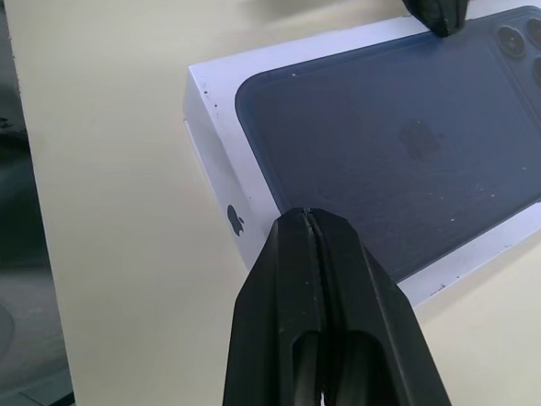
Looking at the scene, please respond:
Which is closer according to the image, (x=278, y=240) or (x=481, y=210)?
(x=278, y=240)

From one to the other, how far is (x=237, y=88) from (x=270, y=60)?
0.015 metres

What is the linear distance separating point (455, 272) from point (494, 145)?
0.051 m

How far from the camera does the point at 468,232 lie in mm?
114

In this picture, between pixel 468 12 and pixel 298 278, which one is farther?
pixel 468 12

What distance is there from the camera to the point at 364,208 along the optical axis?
105 millimetres

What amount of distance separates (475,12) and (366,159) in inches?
3.61

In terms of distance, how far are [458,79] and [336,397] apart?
117 millimetres

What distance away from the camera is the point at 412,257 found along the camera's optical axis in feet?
0.349

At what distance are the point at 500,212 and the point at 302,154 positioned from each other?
0.239 ft

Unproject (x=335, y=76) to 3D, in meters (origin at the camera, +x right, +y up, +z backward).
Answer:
(0.021, 0.040, -0.114)

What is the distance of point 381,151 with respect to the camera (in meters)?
0.111

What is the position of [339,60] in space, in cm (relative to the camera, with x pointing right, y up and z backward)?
(2.2, 4.6, -11.6)

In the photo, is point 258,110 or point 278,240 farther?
point 258,110

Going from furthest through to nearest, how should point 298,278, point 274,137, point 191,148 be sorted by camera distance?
point 191,148
point 274,137
point 298,278

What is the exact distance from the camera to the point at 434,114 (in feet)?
0.398

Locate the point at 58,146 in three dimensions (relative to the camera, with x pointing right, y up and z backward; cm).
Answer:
(-7.9, 2.1, -13.4)

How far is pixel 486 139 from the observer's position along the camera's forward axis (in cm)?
12.6

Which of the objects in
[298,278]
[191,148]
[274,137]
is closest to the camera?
[298,278]

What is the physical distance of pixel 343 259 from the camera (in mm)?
69

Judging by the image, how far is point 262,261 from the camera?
0.075 m

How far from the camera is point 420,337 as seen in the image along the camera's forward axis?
62 millimetres

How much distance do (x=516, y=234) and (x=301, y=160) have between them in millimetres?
80
